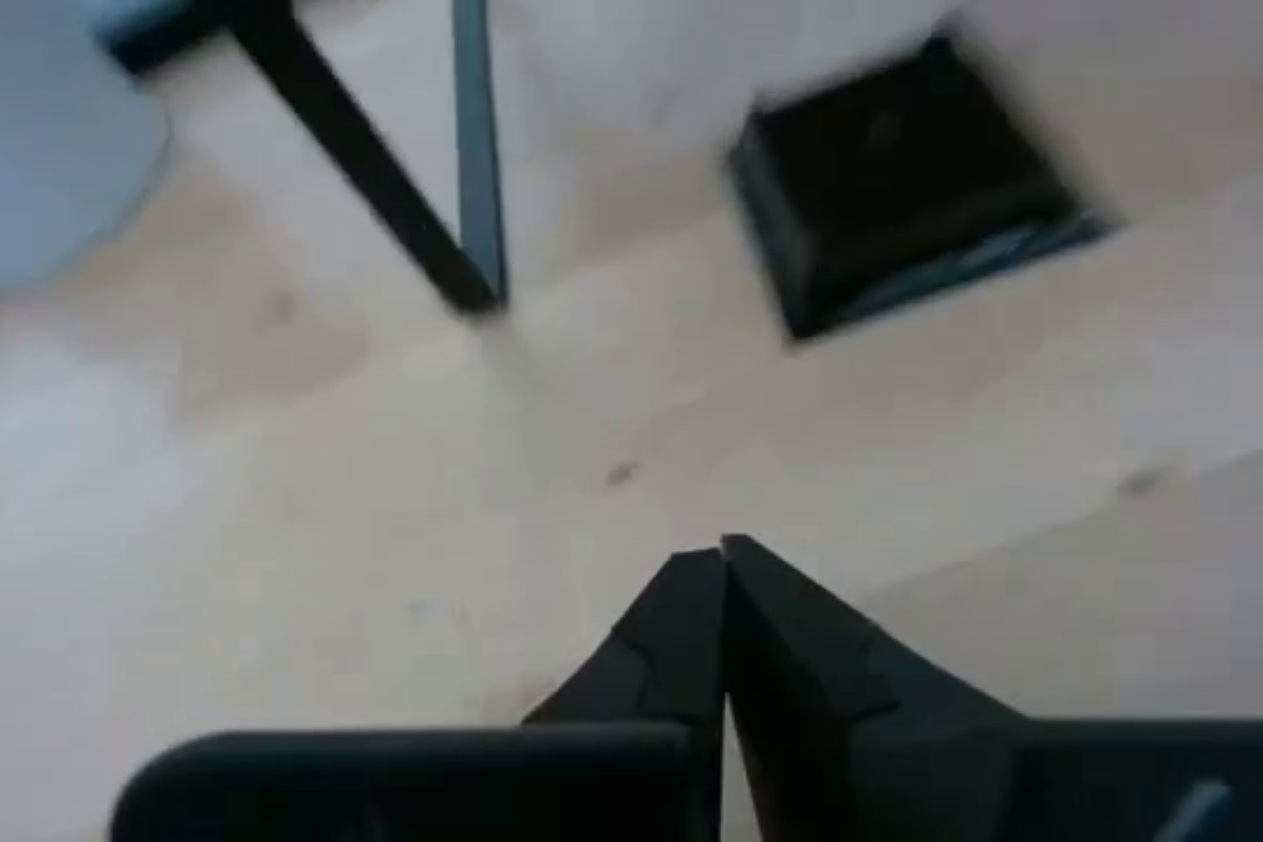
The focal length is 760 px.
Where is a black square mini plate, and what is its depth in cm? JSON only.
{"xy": [903, 195], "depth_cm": 15.4}
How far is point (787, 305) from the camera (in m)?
0.16
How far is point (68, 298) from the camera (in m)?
0.27
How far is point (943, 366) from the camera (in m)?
0.14
